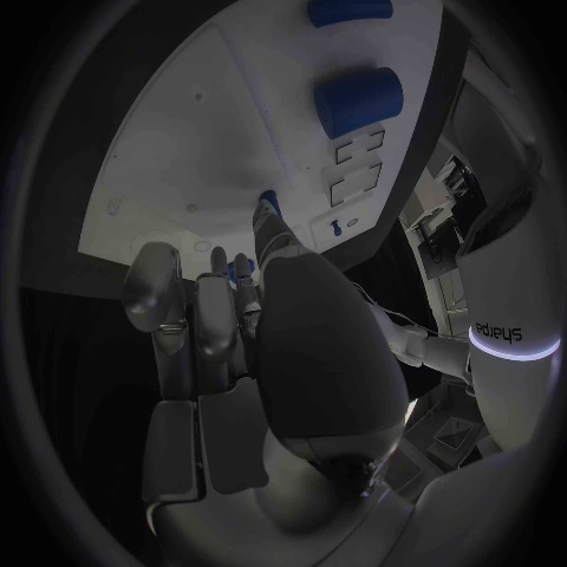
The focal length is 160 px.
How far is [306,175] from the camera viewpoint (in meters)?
0.155

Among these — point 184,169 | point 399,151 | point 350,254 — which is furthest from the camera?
point 350,254

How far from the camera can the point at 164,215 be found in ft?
0.372

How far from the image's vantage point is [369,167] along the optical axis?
0.458 feet

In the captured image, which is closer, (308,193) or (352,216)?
(308,193)

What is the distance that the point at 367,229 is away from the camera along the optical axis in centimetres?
35.6

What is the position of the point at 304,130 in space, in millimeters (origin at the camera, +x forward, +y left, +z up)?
(109, -21, 103)

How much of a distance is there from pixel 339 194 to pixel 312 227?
8.2cm

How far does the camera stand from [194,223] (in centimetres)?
14.0

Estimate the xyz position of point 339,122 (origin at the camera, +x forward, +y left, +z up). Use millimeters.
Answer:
(79, -39, 84)

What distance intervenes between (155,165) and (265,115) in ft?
0.269

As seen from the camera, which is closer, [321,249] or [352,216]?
[352,216]

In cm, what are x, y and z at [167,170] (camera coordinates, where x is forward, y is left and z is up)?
(8.3, 7.8, 6.3)

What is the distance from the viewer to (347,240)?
1.215 ft

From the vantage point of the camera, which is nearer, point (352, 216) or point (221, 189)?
point (221, 189)

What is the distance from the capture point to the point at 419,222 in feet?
3.542

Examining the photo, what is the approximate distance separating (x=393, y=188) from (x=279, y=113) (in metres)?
0.242

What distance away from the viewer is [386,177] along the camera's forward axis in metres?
0.189

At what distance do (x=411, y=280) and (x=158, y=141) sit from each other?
1.586 meters

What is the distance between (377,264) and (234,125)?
1.417 m

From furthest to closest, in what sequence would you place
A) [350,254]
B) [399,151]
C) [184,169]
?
[350,254], [399,151], [184,169]

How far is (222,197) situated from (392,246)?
1474 millimetres

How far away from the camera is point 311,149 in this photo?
12.8 centimetres
